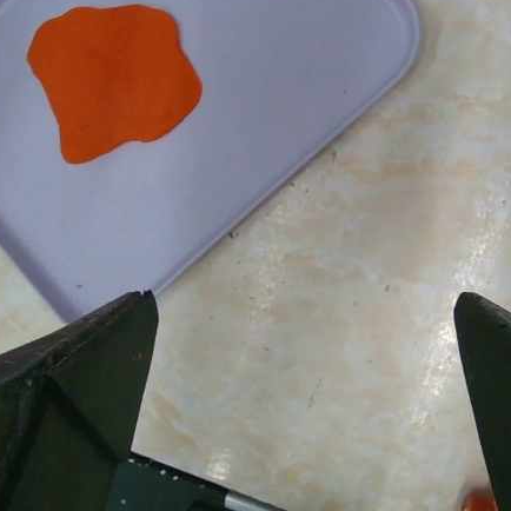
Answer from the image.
Poking the smooth round orange-red clay disc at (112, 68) so it moves away from the image's vertical centre line: right or left side?
Answer:
Right.
In a left-right flipped copy of this image, is the gripper to the right or left of the smooth round orange-red clay disc?
Answer:
Left.
